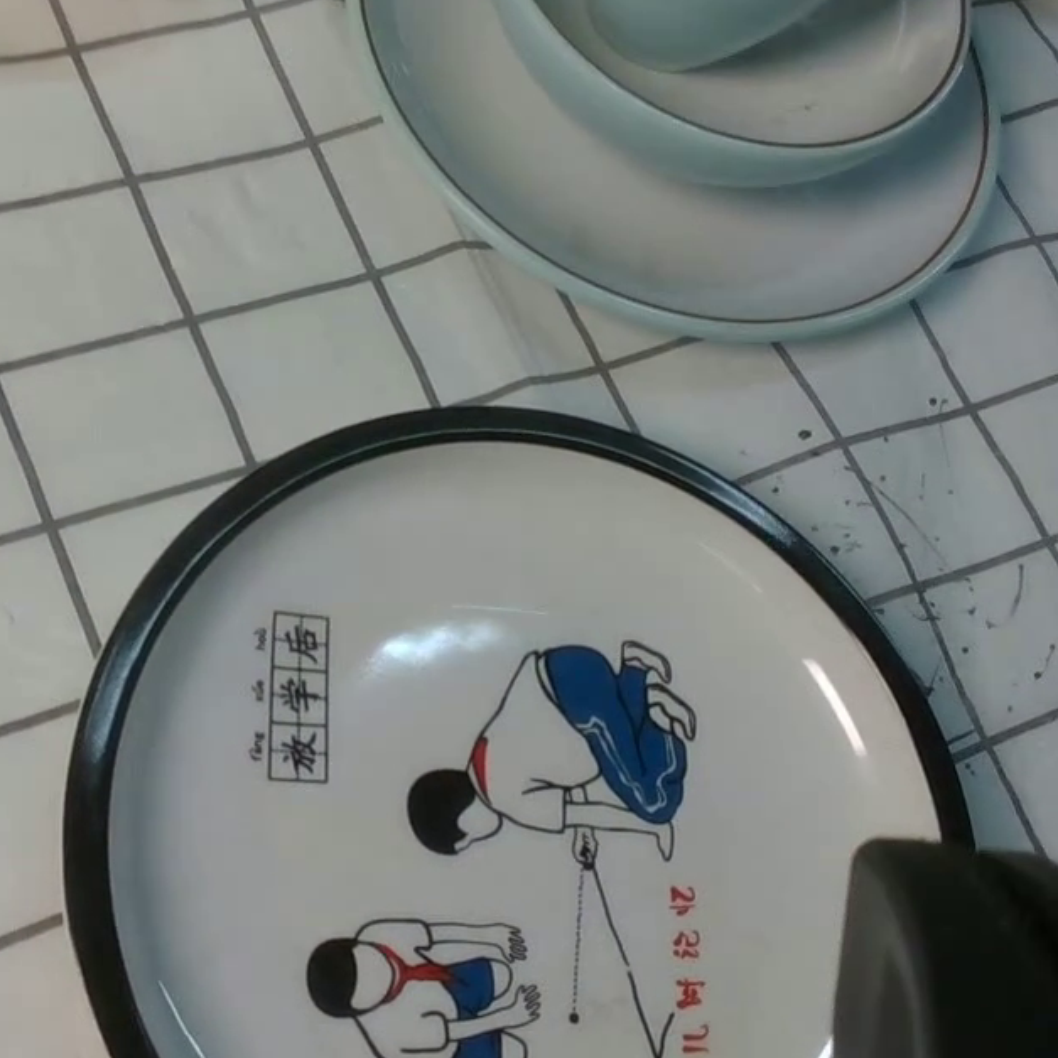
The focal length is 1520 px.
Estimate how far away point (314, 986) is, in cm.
29.5
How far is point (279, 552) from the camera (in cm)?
32.2
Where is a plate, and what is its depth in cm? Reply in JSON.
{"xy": [510, 734], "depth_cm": 32.5}
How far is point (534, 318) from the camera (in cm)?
37.6
